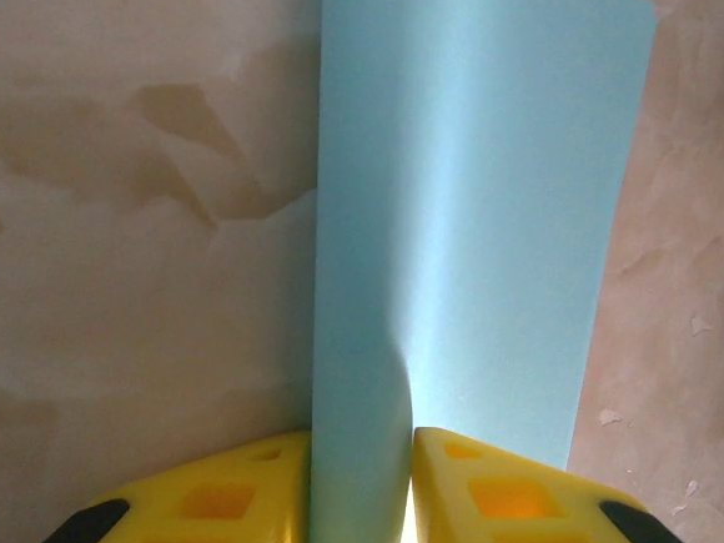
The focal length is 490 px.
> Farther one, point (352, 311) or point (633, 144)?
Point (633, 144)
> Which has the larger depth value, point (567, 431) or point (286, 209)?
Point (567, 431)
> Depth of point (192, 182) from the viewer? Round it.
7 centimeters
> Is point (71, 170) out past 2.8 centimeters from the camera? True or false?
True
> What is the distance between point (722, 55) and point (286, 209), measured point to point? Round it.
14 centimeters
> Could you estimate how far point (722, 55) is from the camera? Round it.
14 centimeters
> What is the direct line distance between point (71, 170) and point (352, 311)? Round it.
4 centimeters
